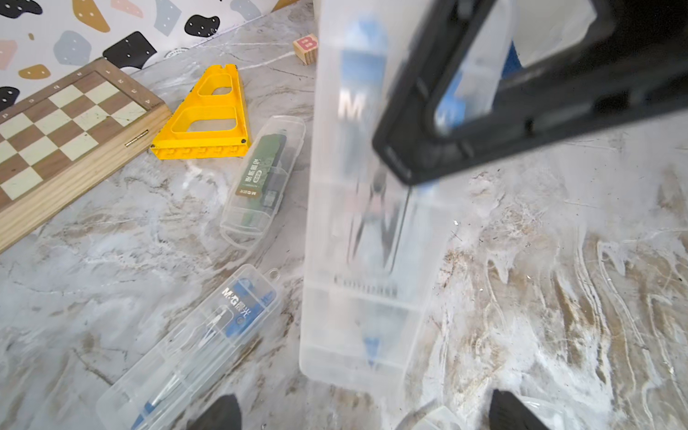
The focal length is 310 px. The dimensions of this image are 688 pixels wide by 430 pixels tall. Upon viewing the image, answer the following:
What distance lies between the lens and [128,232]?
0.289 metres

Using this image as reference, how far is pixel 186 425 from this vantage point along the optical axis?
0.202 m

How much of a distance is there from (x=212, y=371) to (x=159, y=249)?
117 mm

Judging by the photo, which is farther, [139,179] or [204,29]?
[204,29]

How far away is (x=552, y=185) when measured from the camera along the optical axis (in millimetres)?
275

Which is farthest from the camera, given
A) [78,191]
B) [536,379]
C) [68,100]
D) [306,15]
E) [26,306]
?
[306,15]

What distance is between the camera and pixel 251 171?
290 mm

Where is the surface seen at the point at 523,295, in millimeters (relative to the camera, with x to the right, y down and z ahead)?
(138, 58, 225)

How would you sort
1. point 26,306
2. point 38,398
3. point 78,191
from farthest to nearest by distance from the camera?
point 78,191 > point 26,306 > point 38,398

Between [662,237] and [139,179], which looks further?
[139,179]

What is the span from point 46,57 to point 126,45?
8.1cm

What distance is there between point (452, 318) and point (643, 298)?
148 mm

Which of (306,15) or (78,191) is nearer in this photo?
(78,191)

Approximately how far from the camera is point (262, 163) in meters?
0.293

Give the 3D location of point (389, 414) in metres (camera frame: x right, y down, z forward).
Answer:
(0.030, 0.121, 0.193)

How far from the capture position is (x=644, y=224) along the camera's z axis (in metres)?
0.246

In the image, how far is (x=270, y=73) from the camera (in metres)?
0.397

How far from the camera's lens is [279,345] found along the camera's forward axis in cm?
22.3

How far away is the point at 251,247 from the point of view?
0.884 feet

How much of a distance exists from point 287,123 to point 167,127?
0.119 metres

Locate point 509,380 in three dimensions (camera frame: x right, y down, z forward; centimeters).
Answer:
(11.2, 10.5, 19.6)

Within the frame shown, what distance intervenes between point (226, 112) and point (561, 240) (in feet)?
1.147

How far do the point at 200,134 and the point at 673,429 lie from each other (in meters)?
0.429
